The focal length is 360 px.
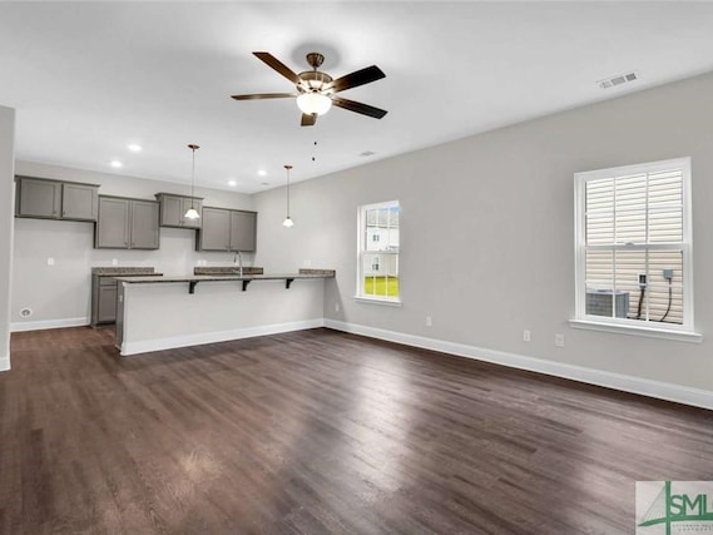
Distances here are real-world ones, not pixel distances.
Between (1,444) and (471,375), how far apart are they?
3.82 meters

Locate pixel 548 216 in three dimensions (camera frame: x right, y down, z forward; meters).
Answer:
(2.08, -0.56, 3.90)

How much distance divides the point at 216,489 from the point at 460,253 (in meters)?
3.70

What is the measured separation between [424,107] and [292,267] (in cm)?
450

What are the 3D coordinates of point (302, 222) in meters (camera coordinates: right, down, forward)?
(-1.05, -0.89, 7.21)

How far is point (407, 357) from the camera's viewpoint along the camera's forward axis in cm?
459

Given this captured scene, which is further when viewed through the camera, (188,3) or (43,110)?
(43,110)

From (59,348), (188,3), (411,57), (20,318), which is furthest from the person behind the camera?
(20,318)

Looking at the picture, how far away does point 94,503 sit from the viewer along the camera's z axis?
71.7 inches

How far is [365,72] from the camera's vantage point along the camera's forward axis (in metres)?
2.43

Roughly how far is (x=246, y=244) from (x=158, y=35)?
6.04 m

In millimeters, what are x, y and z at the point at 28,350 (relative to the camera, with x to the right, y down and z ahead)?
(-4286, 1081, 4854)

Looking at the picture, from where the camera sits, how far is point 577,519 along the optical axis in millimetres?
1697

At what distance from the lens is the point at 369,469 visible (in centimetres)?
212

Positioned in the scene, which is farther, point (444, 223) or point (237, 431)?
point (444, 223)

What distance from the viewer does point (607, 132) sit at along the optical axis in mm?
3496

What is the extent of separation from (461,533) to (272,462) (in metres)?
1.13

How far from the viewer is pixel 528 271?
4051mm

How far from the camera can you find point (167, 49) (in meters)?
2.80

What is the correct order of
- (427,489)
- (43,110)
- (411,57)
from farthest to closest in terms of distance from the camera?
(43,110), (411,57), (427,489)

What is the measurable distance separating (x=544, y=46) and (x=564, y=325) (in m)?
2.62

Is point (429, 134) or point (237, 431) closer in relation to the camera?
point (237, 431)

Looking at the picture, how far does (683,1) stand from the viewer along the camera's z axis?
86.1 inches
